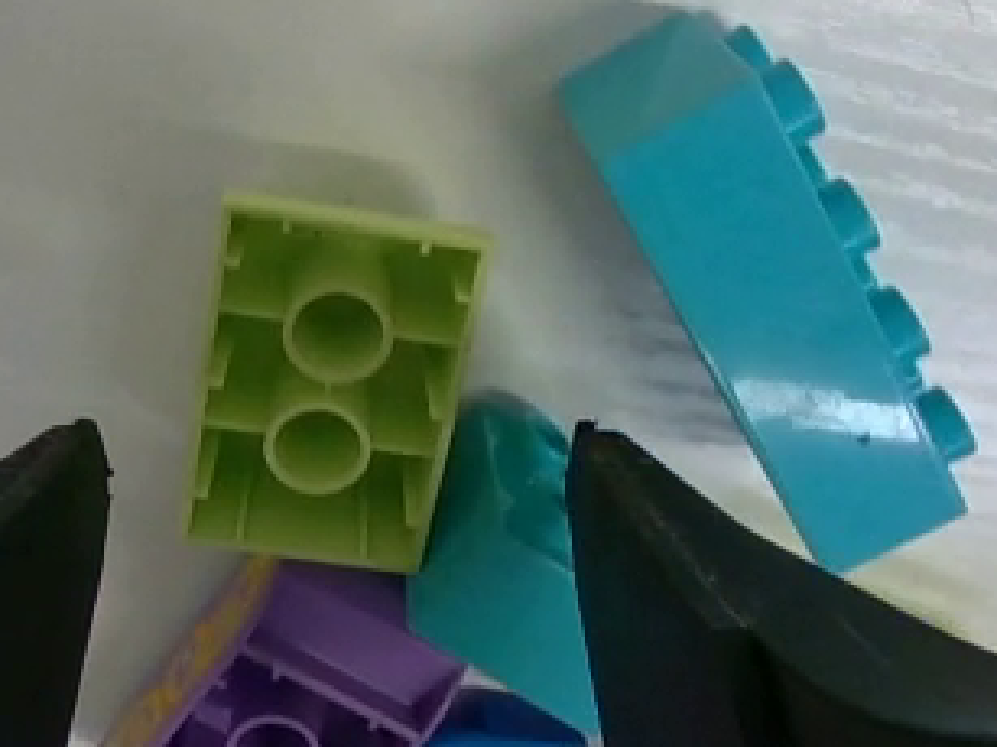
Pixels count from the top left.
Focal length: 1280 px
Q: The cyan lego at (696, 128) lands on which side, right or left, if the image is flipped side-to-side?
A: Left.
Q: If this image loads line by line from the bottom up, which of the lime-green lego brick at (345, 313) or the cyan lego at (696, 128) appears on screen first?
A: The lime-green lego brick.
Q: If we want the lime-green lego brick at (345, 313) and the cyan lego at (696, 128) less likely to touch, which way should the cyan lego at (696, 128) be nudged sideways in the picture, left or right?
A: Right.
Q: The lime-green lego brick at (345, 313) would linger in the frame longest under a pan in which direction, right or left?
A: Left.
